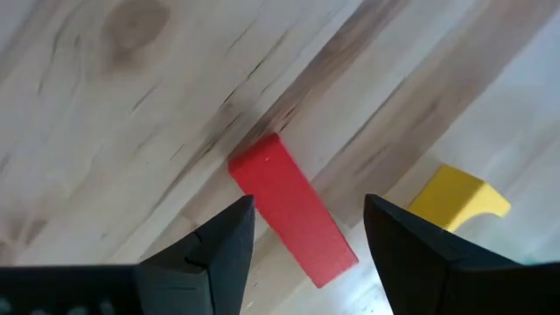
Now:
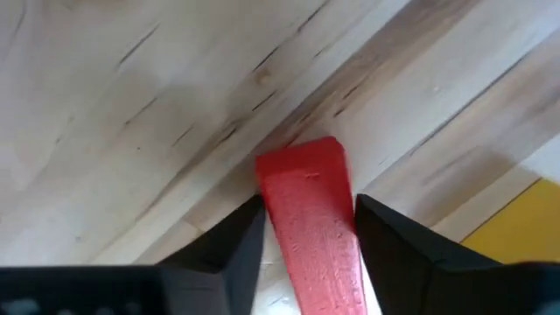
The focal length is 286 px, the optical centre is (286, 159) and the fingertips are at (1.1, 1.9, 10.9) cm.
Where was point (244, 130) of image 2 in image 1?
[219, 144]
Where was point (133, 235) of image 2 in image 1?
[143, 230]
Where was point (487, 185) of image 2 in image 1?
[405, 171]
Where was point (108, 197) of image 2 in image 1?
[126, 201]
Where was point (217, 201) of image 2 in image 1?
[206, 199]
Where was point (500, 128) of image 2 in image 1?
[402, 129]
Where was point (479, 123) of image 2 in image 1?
[386, 127]
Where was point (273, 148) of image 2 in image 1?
[240, 154]
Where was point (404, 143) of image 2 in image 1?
[334, 144]
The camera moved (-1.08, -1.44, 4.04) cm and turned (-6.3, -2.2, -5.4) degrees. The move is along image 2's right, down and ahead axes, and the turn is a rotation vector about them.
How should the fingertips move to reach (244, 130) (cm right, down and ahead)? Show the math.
In image 1: (219, 144)
Lens distortion: small
With the camera's turn undone = (219, 144) rotated by (6.3, 2.2, 5.4) degrees = (233, 107)
Disparity in y = 107 - 130 = -23 px
Pixels from centre = 107 - 159 = -52 px
Depth = (focal length * move down - pixels from centre * move ahead) / disparity = (286 * (-1.44) - (-52) * 4.04) / (-23) = (-411.84 - (-210.08)) / (-23) = -201.76 / (-23) = 8.8 cm
Right of the camera = (x - centre x) * depth / focal length = (244 - 286) * 8.8 / 286 = -1.3 cm
Down from the camera = (y - centre y) * depth / focal length = (130 - 159) * 8.8 / 286 = -0.9 cm
Offset = (right, down, depth) - fingertips = (-1.3, -0.9, 8.8) - (1.1, 1.9, 10.9) = (-2.4, -2.8, -2.1) cm
Would the fingertips close on that exact spot? no
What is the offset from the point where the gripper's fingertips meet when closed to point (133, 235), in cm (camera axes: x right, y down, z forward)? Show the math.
In image 1: (143, 230)
Lens distortion: small
With the camera's turn undone = (143, 230) rotated by (6.3, 2.2, 5.4) degrees = (155, 184)
Disparity in y = 184 - 235 = -51 px
Pixels from centre = 184 - 159 = 25 px
Depth = (focal length * move down - pixels from centre * move ahead) / disparity = (286 * (-1.44) - 25 * 4.04) / (-51) = (-411.84 - 101) / (-51) = -512.84 / (-51) = 10.1 cm
Right of the camera = (x - centre x) * depth / focal length = (133 - 286) * 10.1 / 286 = -5.4 cm
Down from the camera = (y - centre y) * depth / focal length = (235 - 159) * 10.1 / 286 = 2.7 cm
Offset = (right, down, depth) - fingertips = (-5.4, 2.7, 10.1) - (1.1, 1.9, 10.9) = (-6.5, 0.8, -0.8) cm
Would the fingertips close on that exact spot? no
